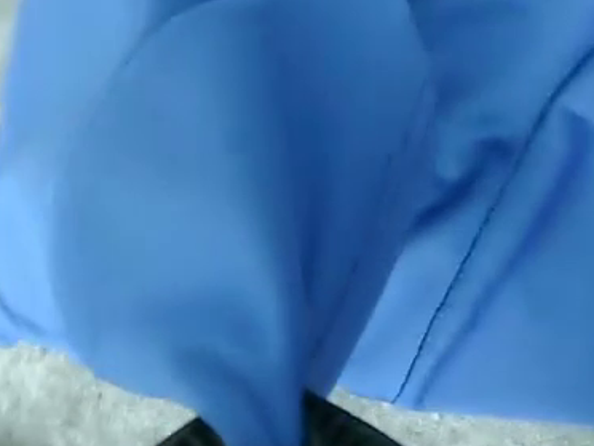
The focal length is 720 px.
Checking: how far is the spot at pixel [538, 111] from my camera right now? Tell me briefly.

21.4 centimetres.

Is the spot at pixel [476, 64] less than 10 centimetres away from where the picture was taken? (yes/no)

No

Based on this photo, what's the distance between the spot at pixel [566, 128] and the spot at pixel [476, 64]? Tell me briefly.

Somewhere around 3.3 centimetres.

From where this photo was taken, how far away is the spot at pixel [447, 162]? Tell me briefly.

22.0 centimetres.

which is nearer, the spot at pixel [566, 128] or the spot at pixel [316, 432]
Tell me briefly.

I'd say the spot at pixel [316, 432].

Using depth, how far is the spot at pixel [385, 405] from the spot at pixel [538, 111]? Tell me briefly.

About 10.8 centimetres, straight-line.

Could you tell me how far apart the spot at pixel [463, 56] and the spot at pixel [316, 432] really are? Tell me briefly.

~13.6 centimetres

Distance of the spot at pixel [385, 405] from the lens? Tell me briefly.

Roughly 24.4 centimetres from the viewpoint.

